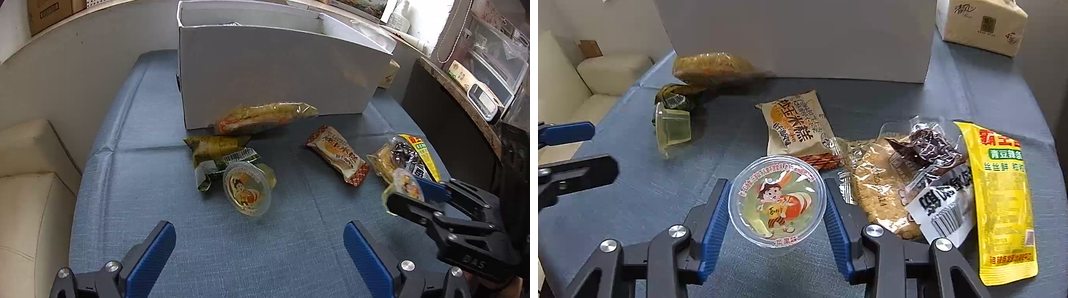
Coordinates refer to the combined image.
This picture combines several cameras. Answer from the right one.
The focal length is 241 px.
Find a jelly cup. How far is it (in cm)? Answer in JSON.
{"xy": [777, 202], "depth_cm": 10.6}
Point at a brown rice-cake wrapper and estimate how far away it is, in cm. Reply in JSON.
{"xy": [798, 127], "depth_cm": 18.2}
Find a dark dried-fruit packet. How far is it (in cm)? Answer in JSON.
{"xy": [927, 149], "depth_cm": 13.0}
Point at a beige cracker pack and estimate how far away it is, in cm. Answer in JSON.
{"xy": [880, 190], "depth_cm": 13.4}
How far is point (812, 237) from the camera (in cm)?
14.0
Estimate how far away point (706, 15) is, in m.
0.221
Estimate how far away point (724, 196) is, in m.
0.102
